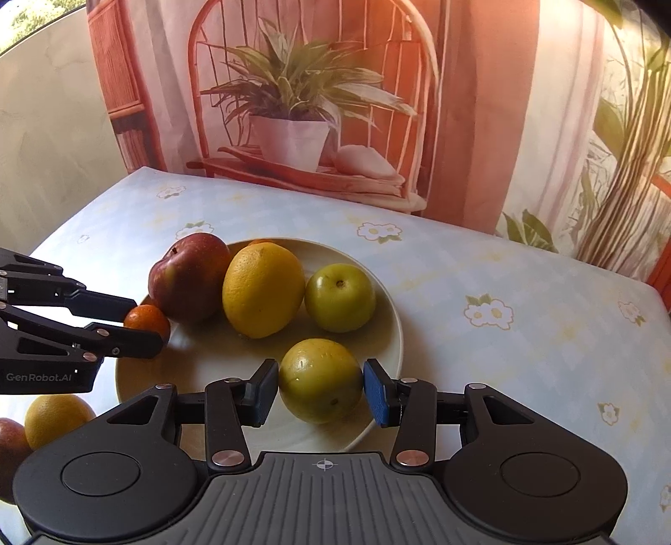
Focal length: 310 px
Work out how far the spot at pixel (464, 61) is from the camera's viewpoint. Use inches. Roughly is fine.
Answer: About 10 in
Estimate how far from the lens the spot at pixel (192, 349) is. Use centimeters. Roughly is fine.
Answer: About 22 cm
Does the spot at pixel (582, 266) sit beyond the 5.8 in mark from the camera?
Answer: Yep
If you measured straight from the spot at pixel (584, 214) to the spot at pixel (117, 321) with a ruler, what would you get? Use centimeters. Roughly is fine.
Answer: About 54 cm
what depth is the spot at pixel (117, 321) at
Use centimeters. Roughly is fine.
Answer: About 19 cm
